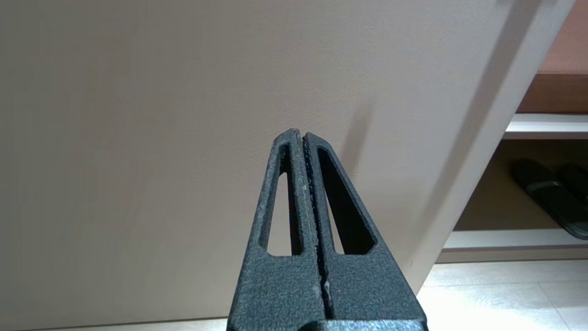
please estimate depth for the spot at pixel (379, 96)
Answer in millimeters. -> The depth is 505 mm.
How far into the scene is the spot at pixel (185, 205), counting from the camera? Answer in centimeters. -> Roughly 58.6 cm from the viewpoint.
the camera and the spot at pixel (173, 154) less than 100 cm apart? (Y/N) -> Y.
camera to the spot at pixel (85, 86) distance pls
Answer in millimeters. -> 434 mm or so.
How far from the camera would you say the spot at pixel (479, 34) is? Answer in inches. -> The camera is 18.4 in from the spot at pixel (479, 34).
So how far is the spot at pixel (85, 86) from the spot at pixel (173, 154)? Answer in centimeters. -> That's roughly 14.3 cm.
